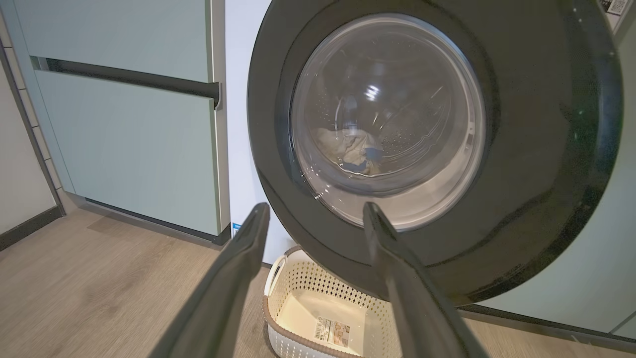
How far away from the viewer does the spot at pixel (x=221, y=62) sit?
0.480 metres.

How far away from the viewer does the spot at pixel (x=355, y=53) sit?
0.412 metres.

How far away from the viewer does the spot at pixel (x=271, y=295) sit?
0.506 metres.

